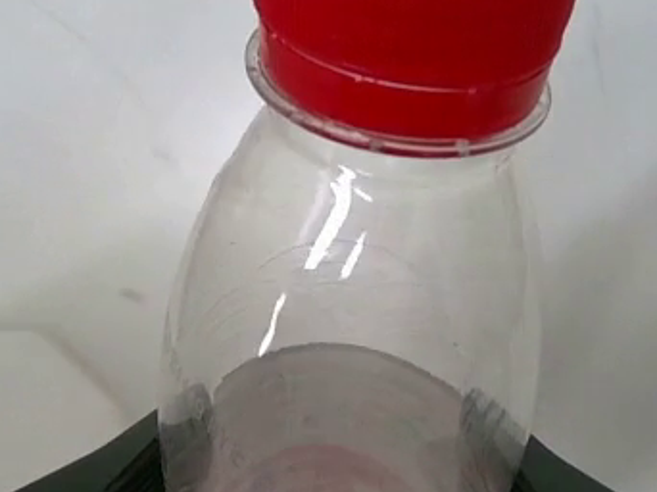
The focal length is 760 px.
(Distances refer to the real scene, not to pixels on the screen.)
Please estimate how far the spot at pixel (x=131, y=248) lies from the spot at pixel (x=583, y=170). Close to 23.7 cm.
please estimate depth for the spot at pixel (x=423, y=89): The camera is 8.6 cm from the spot at pixel (x=423, y=89).
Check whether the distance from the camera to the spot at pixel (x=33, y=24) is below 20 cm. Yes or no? No
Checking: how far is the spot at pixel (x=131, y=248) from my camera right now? Looks like 41.5 cm.
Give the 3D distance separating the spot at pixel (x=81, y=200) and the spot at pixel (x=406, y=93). Looks like 36.4 cm.
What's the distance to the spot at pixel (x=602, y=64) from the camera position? Maybe 34.4 cm.
